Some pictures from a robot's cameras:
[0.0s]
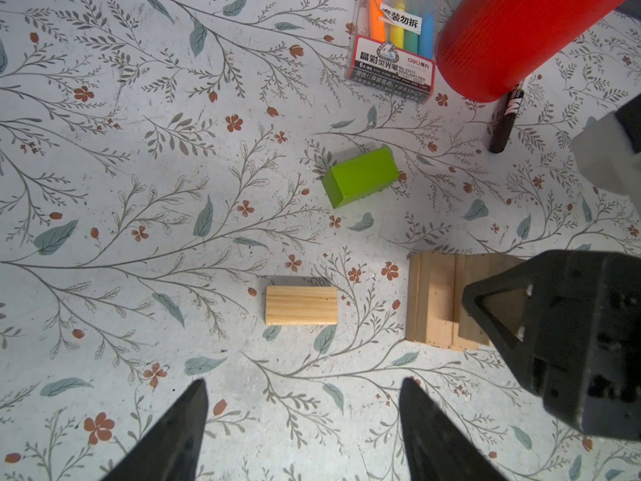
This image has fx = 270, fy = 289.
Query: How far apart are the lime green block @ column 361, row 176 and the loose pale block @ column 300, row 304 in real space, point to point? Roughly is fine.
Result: 12 cm.
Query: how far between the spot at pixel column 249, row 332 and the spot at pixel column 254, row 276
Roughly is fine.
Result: 4 cm.
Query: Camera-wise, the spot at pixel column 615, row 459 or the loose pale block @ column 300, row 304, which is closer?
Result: The loose pale block @ column 300, row 304.
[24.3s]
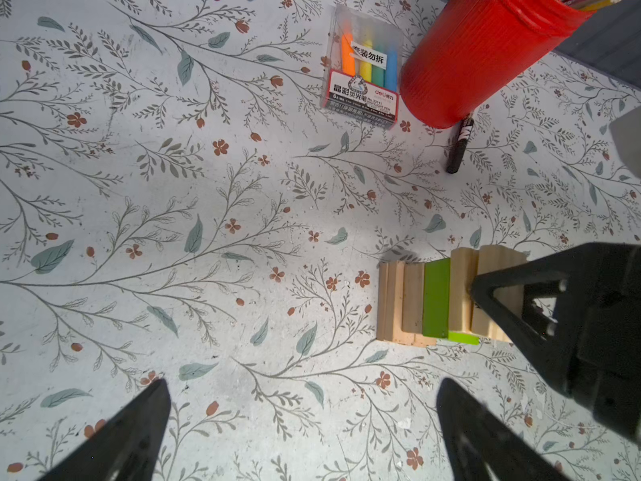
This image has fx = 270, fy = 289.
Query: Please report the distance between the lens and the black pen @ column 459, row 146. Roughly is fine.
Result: 37 cm.
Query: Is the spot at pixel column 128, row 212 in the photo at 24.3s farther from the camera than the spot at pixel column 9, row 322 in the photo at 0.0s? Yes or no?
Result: Yes.
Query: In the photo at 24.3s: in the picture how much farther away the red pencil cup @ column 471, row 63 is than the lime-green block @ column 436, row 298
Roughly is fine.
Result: 6 cm.
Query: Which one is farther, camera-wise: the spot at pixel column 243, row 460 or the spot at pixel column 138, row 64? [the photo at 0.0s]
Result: The spot at pixel column 138, row 64.
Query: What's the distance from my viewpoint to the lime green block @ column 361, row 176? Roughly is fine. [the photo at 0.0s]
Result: 24 cm.
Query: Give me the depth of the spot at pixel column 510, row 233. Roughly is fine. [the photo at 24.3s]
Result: 38 cm.
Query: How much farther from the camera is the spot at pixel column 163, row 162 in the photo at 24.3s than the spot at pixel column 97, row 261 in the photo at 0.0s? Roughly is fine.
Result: 5 cm.
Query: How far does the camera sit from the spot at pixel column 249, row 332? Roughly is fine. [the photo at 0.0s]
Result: 22 cm.
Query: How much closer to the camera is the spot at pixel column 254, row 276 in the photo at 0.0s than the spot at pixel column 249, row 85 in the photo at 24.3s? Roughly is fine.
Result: 7 cm.
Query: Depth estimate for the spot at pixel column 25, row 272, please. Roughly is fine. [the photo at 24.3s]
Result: 20 cm.
